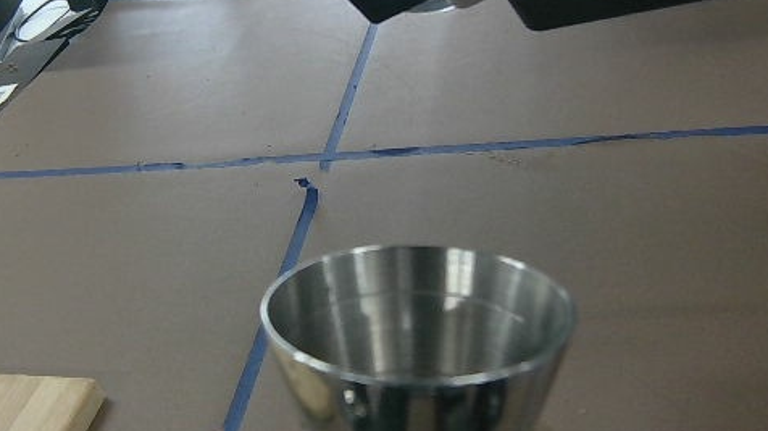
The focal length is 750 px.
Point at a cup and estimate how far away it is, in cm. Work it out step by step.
Location: (397, 430)
Opposite edges: (292, 395), (544, 395)
Apparent size = 544 − 292 = 252 px
Actual size ≈ 6.8 cm
Depth = focal length × actual size / apparent size = 750 × 6.8 / 252 = 20.2 cm
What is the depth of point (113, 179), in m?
0.647
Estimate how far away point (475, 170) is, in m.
0.562
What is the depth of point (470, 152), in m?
0.583
